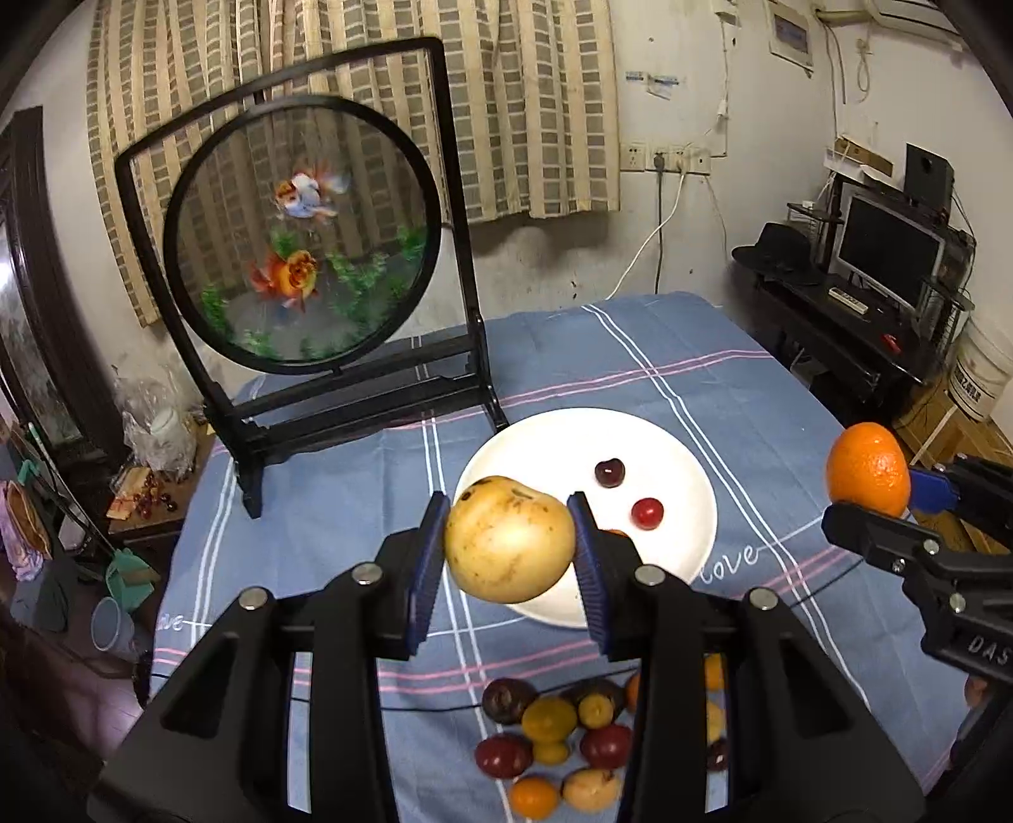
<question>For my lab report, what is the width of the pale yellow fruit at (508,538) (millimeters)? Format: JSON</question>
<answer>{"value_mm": 36}</answer>
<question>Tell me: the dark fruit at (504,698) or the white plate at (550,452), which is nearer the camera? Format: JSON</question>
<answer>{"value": "dark fruit"}</answer>
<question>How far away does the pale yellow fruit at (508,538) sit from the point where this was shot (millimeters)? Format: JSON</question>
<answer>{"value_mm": 95}</answer>
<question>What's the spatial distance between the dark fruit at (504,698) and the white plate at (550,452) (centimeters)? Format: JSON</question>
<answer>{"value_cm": 26.7}</answer>
